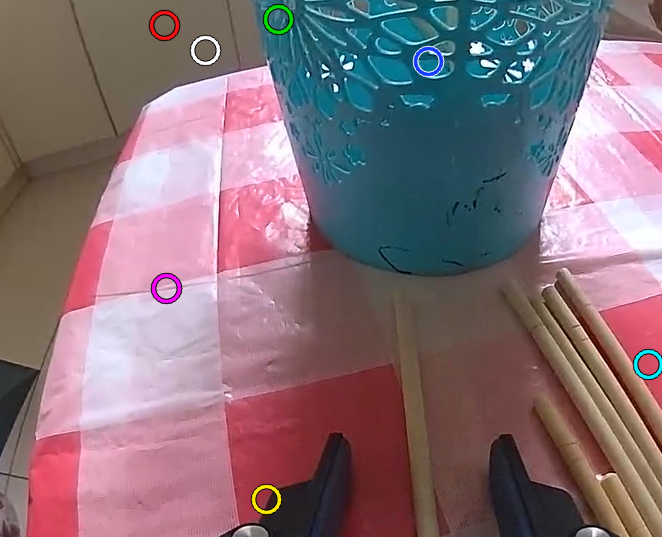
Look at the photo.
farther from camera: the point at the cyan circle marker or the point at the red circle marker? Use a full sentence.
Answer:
Between the point at the cyan circle marker and the point at the red circle marker, the more distant from the lens is the point at the red circle marker.
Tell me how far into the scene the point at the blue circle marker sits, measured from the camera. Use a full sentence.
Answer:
In this image, the depth of the point at the blue circle marker is roughly 107 mm.
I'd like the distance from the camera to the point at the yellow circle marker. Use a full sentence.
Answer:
Seen from the camera, the point at the yellow circle marker lies at a depth of 120 mm.
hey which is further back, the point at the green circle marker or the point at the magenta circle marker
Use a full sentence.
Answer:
Between the point at the green circle marker and the point at the magenta circle marker, the greater distance from the camera belongs to the point at the magenta circle marker.
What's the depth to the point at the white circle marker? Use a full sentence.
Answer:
The camera is separated from the point at the white circle marker by 953 mm.
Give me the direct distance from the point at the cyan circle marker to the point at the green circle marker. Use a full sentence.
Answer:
The point at the green circle marker lies at a distance from the point at the cyan circle marker of about 158 mm.
